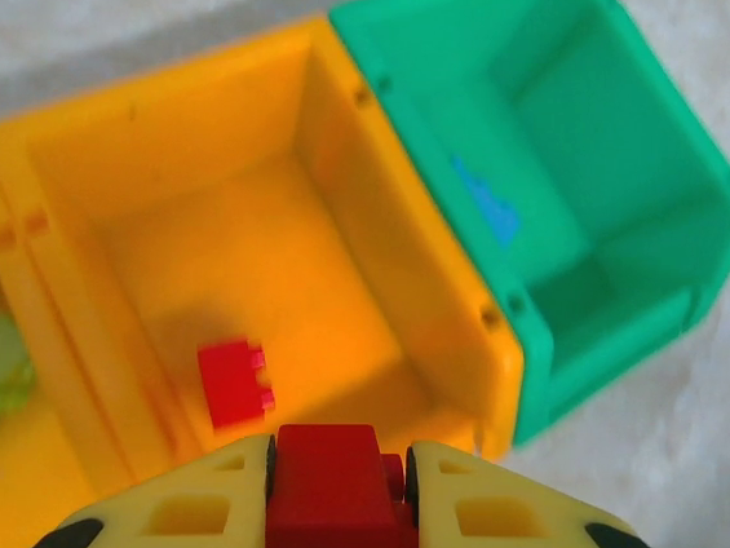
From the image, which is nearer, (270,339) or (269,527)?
(269,527)

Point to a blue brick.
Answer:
[483, 207]

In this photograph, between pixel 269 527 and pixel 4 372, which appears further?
pixel 4 372

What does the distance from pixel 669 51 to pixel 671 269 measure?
6.64 inches

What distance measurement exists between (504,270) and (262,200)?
120 mm

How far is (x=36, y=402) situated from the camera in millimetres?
197

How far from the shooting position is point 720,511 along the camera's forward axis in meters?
0.260

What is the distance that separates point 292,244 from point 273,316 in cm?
3.5

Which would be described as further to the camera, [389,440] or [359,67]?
[389,440]

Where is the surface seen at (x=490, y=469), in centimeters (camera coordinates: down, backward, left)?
(3.0, -7.9, -1.9)

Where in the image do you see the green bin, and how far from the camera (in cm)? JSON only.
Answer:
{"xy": [606, 356], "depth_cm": 21.8}

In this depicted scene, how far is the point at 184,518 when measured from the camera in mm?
69

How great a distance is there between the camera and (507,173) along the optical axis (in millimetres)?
274

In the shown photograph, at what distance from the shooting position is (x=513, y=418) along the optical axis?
19.3 cm

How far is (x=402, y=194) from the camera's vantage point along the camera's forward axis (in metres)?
0.175

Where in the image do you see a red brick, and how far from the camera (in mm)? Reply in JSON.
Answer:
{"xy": [234, 381], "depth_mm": 188}

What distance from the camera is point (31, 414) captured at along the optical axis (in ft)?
0.642

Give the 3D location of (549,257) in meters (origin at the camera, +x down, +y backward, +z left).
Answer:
(-0.008, -0.268, -0.096)

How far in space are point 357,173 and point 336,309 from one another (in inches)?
2.65

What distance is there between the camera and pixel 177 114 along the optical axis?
175mm
